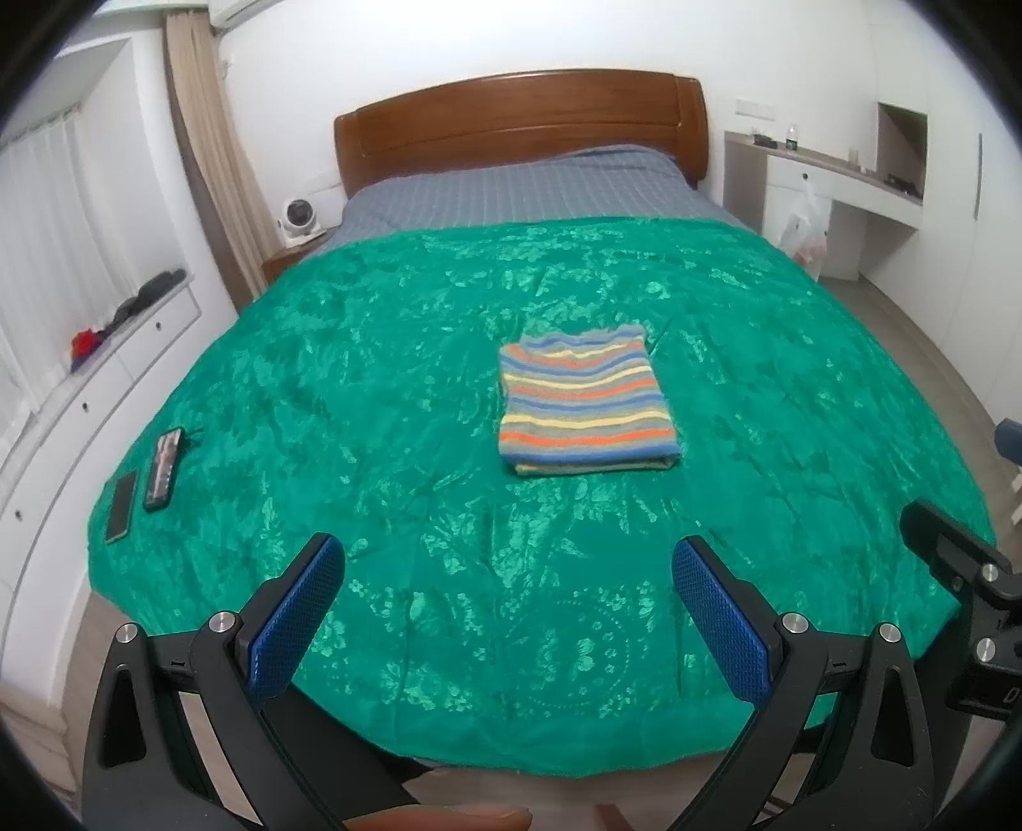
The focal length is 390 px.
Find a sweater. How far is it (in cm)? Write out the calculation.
Pixel: (587, 410)
Edge pixels: (503, 407), (663, 394)
Apparent size = √((663 − 503)² + (407 − 394)²) = 161 px
Actual size ≈ 18.2 cm
Distance = focal length × actual size / apparent size = 390 × 18.2 / 161 = 44.1 cm
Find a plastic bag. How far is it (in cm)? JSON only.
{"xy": [805, 224], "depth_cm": 119.4}
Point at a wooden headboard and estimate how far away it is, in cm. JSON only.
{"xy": [521, 122], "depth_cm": 144.1}
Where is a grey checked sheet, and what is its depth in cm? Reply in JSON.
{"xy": [531, 192], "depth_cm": 129.6}
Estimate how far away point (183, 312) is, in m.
1.520
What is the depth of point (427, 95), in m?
1.366
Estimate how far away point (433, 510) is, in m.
0.377
